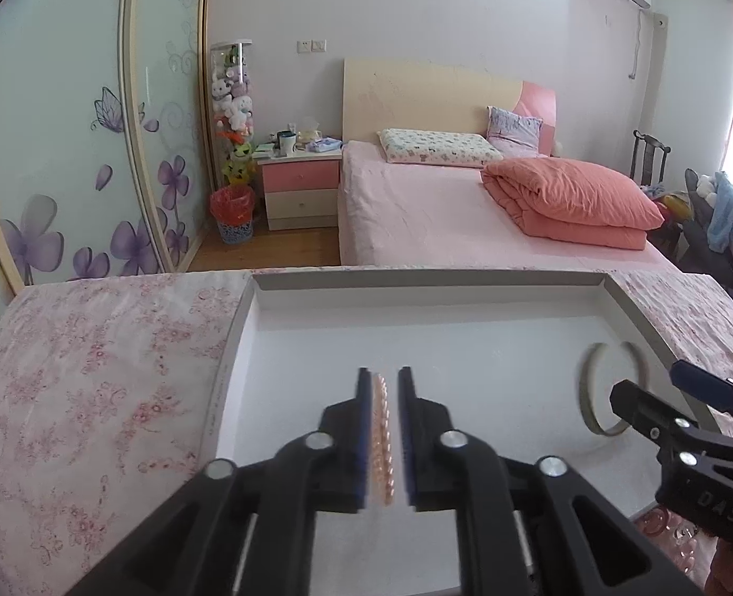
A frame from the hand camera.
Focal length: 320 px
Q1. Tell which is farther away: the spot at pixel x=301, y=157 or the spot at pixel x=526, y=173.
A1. the spot at pixel x=301, y=157

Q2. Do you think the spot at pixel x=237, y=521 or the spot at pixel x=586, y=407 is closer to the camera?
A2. the spot at pixel x=237, y=521

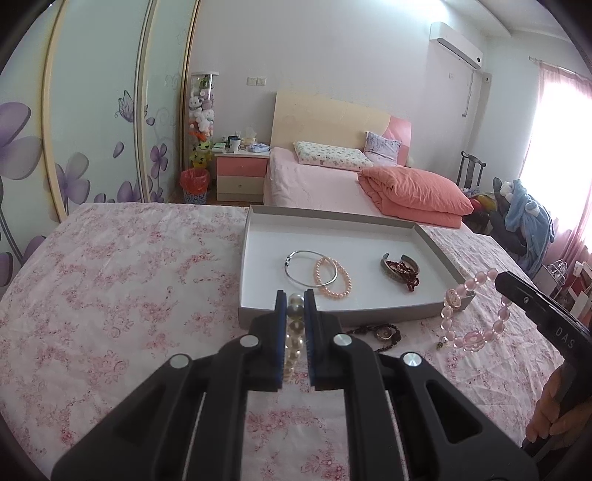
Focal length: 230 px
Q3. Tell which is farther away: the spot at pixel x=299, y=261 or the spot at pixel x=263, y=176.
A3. the spot at pixel x=263, y=176

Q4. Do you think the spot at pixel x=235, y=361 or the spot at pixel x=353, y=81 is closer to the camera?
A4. the spot at pixel x=235, y=361

